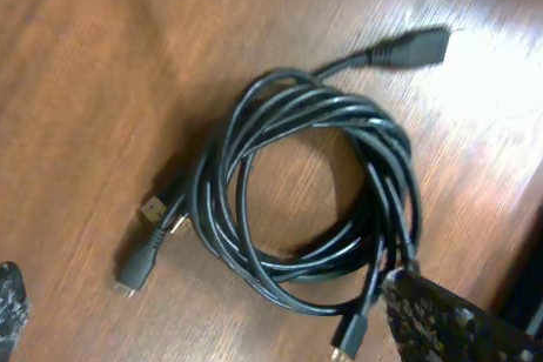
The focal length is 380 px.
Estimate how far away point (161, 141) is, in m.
0.21
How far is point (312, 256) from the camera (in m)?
0.21
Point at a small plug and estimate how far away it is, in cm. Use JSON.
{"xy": [414, 51], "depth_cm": 21.2}
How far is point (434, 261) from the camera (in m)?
0.24
